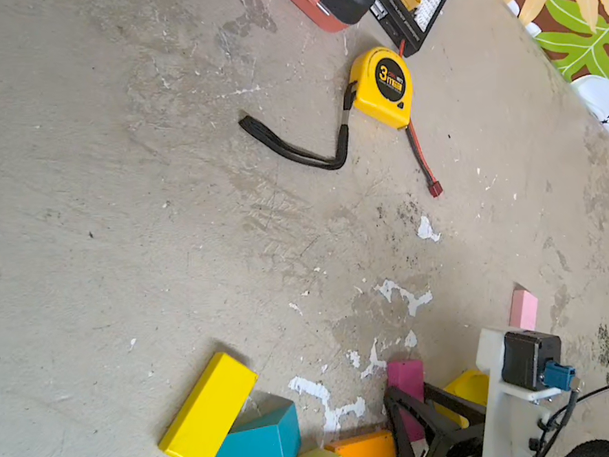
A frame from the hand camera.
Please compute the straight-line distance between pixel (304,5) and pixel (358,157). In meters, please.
approximately 0.117 m

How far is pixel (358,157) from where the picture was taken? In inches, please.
approximately 15.5 in

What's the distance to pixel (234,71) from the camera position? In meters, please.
approximately 0.346 m

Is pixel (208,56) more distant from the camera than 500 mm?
no

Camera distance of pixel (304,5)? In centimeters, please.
approximately 37.2 cm

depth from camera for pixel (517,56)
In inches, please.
approximately 22.0 in

